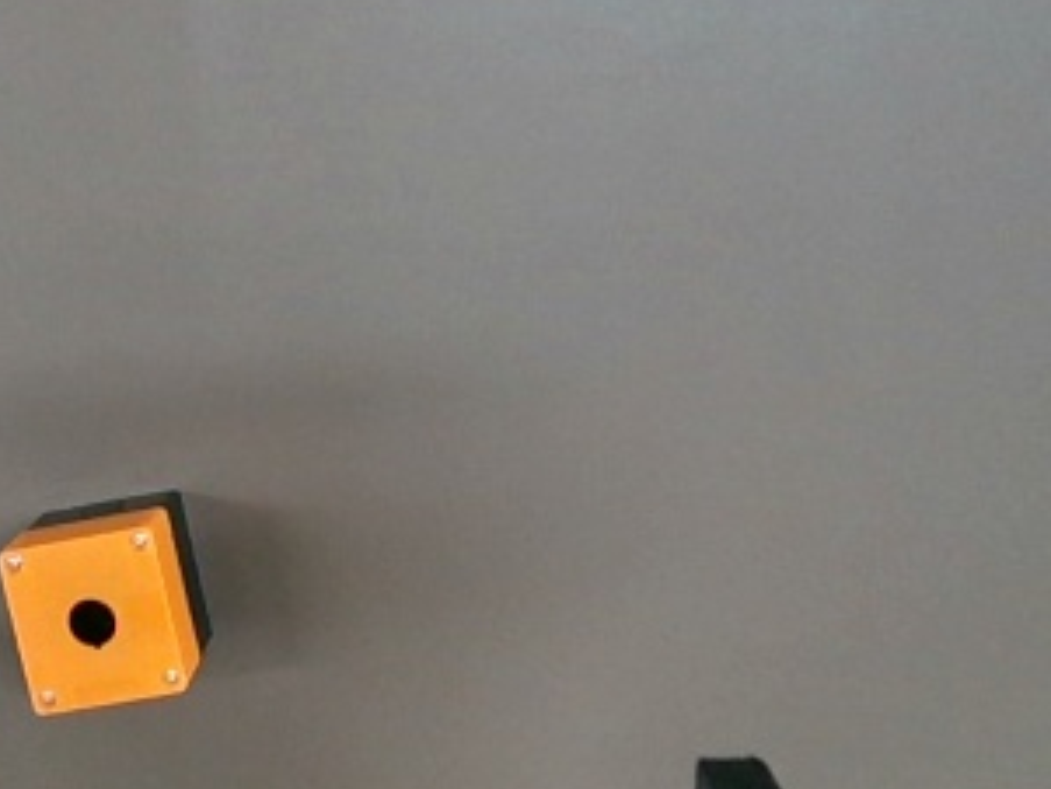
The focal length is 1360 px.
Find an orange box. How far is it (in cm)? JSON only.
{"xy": [106, 584], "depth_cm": 59.9}
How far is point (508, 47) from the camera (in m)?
0.62
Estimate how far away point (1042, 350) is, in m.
0.62
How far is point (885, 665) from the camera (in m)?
0.64
